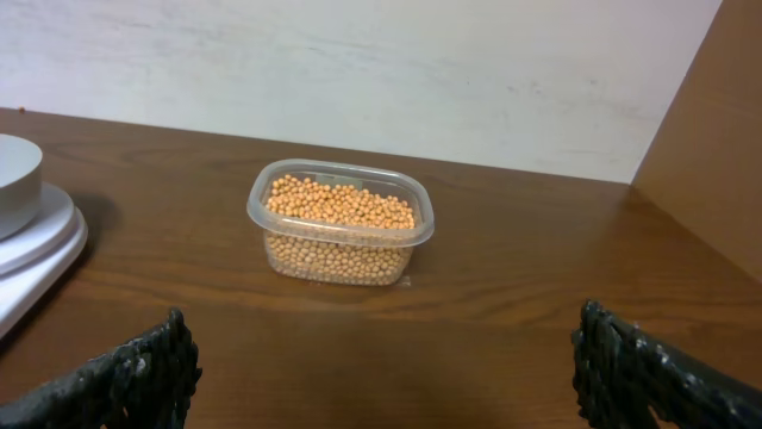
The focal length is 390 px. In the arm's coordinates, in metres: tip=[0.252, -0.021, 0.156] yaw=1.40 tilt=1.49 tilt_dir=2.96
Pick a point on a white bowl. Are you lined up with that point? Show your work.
White bowl: pixel (19, 150)
Where the gripper would land, going straight down: below the image
Offset right in the image ≈ -0.281 m
Offset up in the image ≈ 0.222 m
Image right, in the arm's axes = (cos(yaw), sin(yaw)) = (cos(1.40), sin(1.40)) = (0.170, 0.985)
Image up, in the arm's axes = (-sin(yaw), cos(yaw)) = (-0.985, 0.170)
Move = offset right × image right + offset up × image up = -0.281 × (0.170, 0.985) + 0.222 × (-0.985, 0.170) = (-0.266, -0.239) m
Target = tip + move = (0.252, -0.021) + (-0.266, -0.239) = (-0.014, -0.260) m
Length of the move = √((-0.266)² + (-0.239)²) = 0.358 m
Lined up (within 0.02 m)? 0.358 ≥ 0.02, so no
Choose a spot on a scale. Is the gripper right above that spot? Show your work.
Scale: pixel (43, 246)
Where the gripper would land, going straight down: below the image
Offset right in the image ≈ -0.235 m
Offset up in the image ≈ 0.168 m
Image right, in the arm's axes = (cos(yaw), sin(yaw)) = (cos(1.40), sin(1.40)) = (0.170, 0.985)
Image up, in the arm's axes = (-sin(yaw), cos(yaw)) = (-0.985, 0.170)
Move = offset right × image right + offset up × image up = -0.235 × (0.170, 0.985) + 0.168 × (-0.985, 0.170) = (-0.205, -0.203) m
Target = tip + move = (0.252, -0.021) + (-0.205, -0.203) = (0.047, -0.224) m
Length of the move = √((-0.205)² + (-0.203)²) = 0.289 m
Lined up (within 0.02 m)? 0.289 ≥ 0.02, so no
